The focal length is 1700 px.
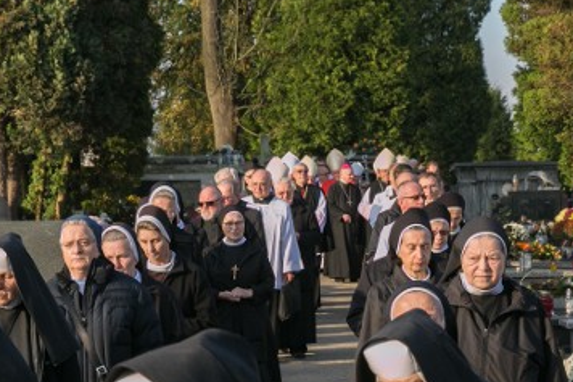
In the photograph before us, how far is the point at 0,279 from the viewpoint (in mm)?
7832

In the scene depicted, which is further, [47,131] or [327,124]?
[327,124]

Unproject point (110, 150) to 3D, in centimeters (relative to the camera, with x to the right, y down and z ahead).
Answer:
(-332, -76, 3202)

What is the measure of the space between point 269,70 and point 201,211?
29.0 meters

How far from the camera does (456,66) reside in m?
59.0

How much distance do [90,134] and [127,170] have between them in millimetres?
1888

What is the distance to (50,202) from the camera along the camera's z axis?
1240 inches

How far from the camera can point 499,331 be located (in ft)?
25.1

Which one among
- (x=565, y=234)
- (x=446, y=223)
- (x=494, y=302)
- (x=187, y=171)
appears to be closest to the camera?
(x=494, y=302)

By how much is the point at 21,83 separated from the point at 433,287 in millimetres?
24085

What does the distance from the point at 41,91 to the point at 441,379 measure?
26.2m

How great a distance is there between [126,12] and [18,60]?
2.45 meters

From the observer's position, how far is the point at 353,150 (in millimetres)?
45577

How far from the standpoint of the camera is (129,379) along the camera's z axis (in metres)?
3.39

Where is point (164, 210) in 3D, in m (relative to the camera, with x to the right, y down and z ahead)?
(-1.00, 0.16, 14.08)

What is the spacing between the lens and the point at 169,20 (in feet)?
153

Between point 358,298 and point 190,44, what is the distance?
3655 cm

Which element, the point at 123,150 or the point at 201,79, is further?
the point at 201,79

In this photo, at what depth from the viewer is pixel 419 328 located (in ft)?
15.2

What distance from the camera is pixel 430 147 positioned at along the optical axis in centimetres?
5336

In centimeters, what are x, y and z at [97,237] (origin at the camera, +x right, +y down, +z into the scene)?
(-107, 26, 959)

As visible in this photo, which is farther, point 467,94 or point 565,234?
point 467,94

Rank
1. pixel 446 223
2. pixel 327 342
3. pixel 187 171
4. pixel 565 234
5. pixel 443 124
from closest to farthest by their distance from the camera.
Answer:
1. pixel 446 223
2. pixel 327 342
3. pixel 565 234
4. pixel 187 171
5. pixel 443 124
